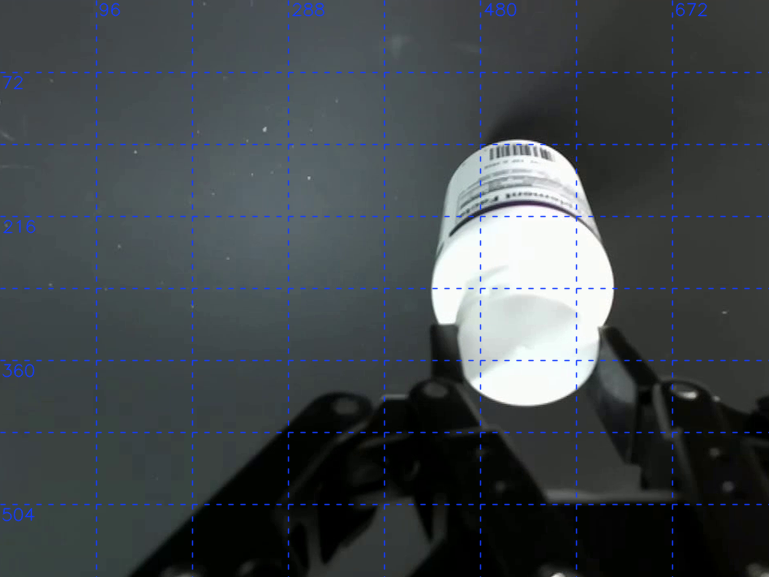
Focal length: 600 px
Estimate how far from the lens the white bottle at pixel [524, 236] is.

0.164m

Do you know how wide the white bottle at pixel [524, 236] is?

0.052m

